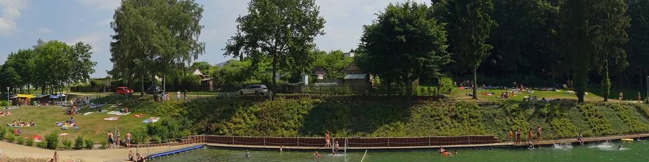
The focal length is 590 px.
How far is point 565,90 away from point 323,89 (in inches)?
1248

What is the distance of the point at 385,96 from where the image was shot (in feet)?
188

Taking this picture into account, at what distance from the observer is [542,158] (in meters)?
40.2

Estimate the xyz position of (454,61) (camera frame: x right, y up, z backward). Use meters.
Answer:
(13.61, 2.03, -60.99)

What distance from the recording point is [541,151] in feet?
144

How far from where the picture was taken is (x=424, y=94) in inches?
2330

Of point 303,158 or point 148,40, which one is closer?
point 303,158

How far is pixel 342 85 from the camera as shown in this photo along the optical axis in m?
59.7

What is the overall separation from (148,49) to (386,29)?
24874 mm

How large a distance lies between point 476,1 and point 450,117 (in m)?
12.1

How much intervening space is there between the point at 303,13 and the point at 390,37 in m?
10.2

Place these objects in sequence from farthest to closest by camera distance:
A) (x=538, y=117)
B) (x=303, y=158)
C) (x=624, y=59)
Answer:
(x=624, y=59) → (x=538, y=117) → (x=303, y=158)

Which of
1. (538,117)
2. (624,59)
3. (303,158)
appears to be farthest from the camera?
(624,59)

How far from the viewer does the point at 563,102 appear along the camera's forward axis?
56391 millimetres

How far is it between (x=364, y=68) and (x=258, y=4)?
12.5 metres

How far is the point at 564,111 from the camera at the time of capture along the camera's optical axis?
5424 centimetres

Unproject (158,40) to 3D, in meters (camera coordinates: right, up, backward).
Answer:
(-16.88, 4.15, -61.58)

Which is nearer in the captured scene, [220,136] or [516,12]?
[220,136]

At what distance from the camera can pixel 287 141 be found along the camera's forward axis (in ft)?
156

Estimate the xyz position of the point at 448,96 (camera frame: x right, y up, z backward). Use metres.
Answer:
(12.58, -1.58, -58.83)

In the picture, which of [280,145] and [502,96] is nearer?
[280,145]

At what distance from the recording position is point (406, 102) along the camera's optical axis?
56.1 metres

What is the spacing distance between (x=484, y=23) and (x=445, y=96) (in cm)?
819
